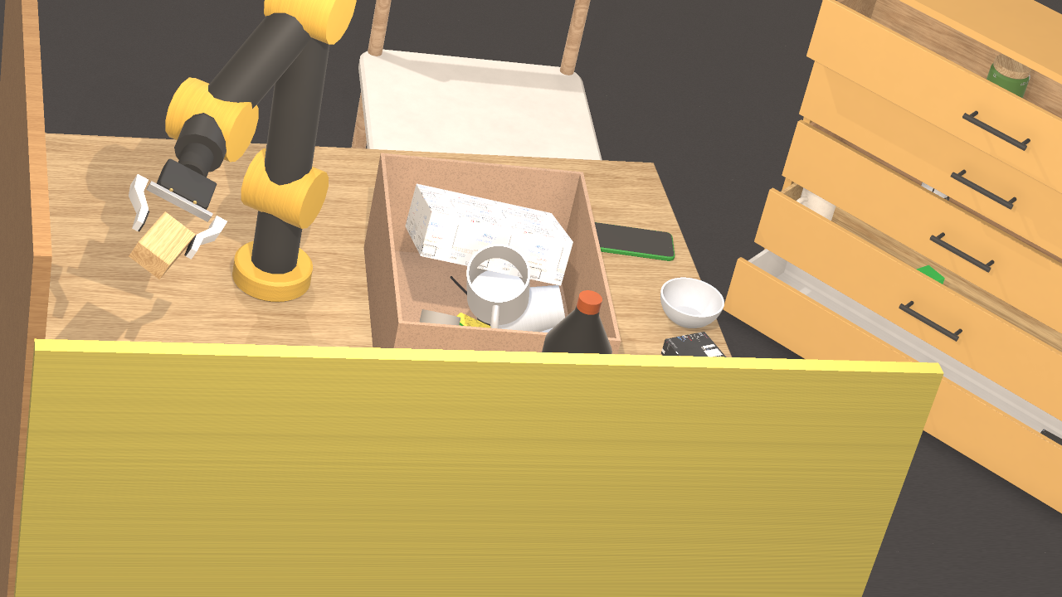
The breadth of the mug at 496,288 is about 0.09 meters.
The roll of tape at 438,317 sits 3.22 meters from the camera.
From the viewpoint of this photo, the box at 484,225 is 3.27 meters away.
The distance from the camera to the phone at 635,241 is 3.66 meters.
